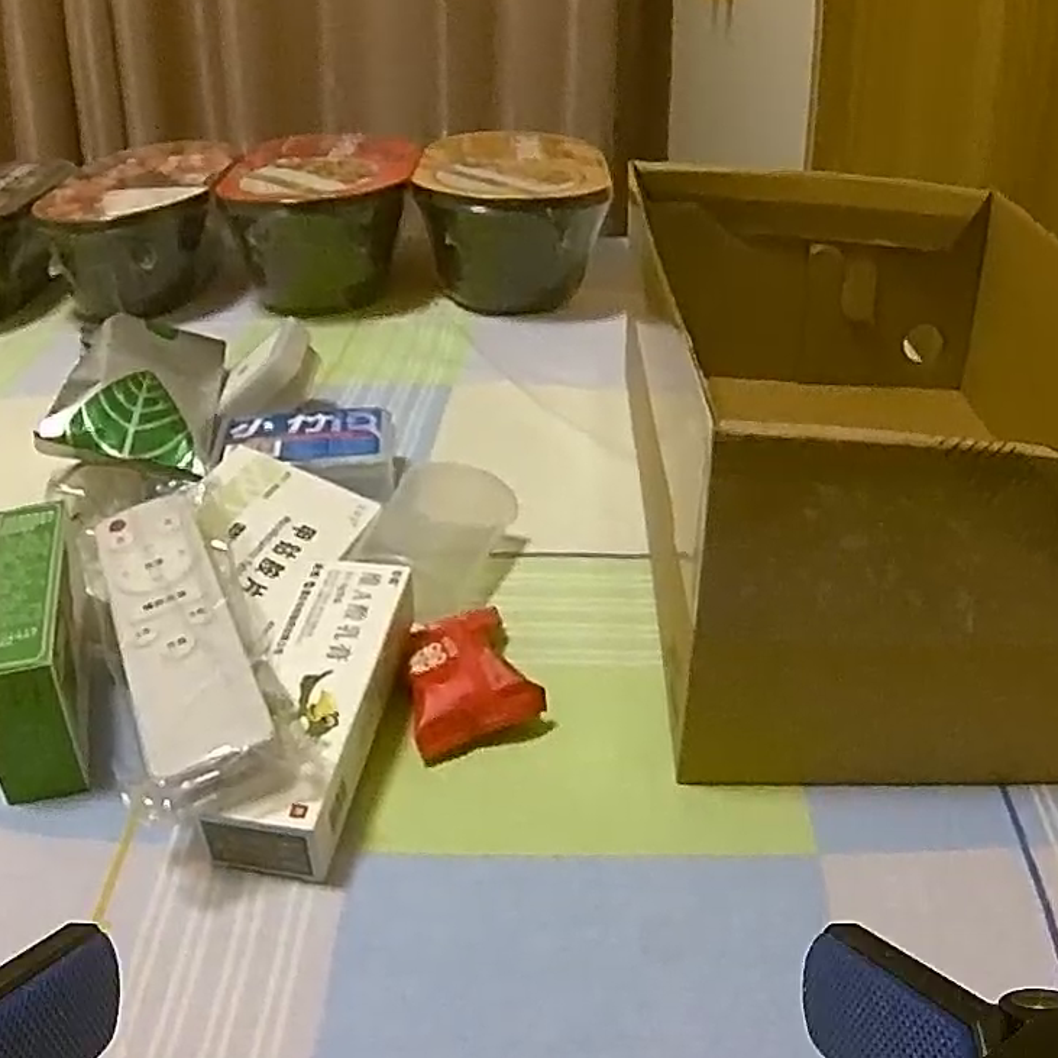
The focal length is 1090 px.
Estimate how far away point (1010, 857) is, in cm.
32.1
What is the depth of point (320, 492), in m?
0.46
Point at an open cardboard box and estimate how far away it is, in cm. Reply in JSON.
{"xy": [934, 614], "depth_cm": 30.3}
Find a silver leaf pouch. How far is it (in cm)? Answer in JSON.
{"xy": [130, 411], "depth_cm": 49.0}
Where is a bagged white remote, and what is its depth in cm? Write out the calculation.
Pixel: (177, 636)
Opposite edges: (121, 670), (237, 629)
Size in the image = √((237 − 121)² + (670 − 629)²) = 123 px
Actual size ≈ 4.0 cm
Depth = focal length × actual size ÷ size in the image = 1090 × 4.0 ÷ 123 = 35.4 cm
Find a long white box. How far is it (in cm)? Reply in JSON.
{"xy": [326, 744], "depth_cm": 33.5}
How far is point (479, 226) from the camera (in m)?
0.63
